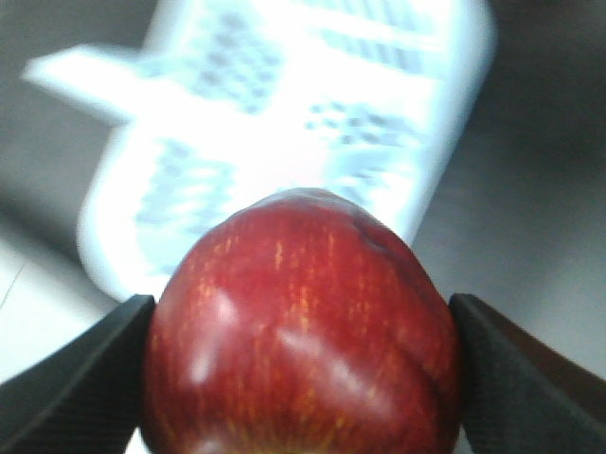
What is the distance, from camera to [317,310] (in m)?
0.095

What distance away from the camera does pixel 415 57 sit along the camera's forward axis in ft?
1.083

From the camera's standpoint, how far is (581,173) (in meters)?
0.346

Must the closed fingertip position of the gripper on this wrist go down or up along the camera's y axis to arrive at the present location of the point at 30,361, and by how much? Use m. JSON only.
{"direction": "down", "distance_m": 0.106}

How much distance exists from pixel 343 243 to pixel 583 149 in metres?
0.315

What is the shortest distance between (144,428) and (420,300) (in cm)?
6.5

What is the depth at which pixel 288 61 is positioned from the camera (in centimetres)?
41.2

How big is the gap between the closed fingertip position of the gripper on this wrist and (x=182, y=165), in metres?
0.275

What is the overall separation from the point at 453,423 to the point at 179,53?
33.7cm

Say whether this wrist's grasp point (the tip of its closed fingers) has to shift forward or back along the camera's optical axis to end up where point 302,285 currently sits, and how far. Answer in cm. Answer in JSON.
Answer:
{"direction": "back", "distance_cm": 2.2}

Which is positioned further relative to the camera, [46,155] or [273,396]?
[46,155]

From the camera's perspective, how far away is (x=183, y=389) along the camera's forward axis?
0.314 feet

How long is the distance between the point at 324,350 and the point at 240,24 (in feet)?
1.155

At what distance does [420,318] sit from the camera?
10.4cm

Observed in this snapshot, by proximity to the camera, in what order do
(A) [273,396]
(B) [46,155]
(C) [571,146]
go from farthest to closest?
1. (B) [46,155]
2. (C) [571,146]
3. (A) [273,396]

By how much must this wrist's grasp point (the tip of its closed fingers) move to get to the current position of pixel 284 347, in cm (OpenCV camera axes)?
(-0.4, -0.4, -2.9)

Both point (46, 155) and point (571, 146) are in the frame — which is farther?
point (46, 155)

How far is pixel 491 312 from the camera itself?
0.350 feet

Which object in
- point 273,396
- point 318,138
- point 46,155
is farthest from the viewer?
point 46,155

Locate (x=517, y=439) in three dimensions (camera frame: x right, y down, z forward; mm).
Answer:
(40, 42, 89)

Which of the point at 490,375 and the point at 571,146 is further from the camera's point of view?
the point at 571,146

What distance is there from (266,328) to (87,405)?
3.4cm

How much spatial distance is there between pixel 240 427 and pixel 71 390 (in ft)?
0.102

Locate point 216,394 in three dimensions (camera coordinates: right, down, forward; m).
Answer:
(-0.017, 0.035, 0.092)

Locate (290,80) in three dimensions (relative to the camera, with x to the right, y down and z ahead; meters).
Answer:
(-0.012, -0.118, 0.414)

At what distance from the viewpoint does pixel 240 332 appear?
9.4cm

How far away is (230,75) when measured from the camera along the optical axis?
1.305ft
